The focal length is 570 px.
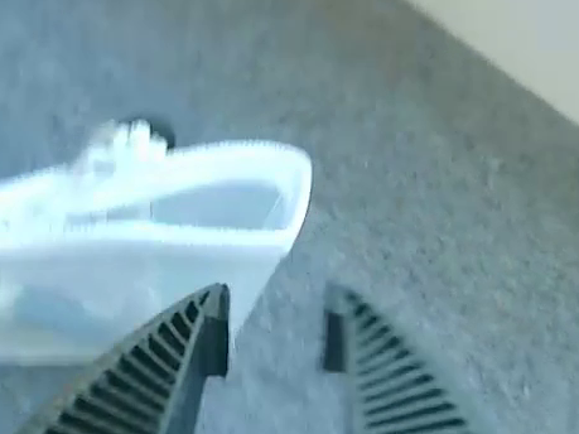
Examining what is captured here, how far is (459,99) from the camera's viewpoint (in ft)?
1.553

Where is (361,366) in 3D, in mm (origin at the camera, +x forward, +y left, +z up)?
(108, -13, -28)

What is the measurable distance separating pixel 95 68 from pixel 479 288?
1.058 ft

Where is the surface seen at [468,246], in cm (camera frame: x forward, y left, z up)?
(40.2, -12.4, -2.0)

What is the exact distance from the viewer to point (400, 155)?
17.06 inches

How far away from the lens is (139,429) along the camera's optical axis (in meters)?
0.084

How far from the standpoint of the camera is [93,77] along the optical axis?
1.395 feet

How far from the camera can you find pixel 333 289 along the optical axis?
0.370 meters

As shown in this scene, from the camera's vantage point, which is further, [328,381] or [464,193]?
[464,193]

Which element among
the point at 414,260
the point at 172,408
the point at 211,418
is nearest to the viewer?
the point at 172,408

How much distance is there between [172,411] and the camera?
0.089 meters

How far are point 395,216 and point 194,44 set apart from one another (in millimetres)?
213

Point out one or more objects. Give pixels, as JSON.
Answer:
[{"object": "pouch", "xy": [143, 231]}]

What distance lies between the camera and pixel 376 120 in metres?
0.447

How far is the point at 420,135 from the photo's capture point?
17.60 inches

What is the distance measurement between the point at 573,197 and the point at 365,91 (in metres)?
0.177

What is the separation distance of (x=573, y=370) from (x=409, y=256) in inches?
4.73

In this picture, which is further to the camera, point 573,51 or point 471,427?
point 573,51
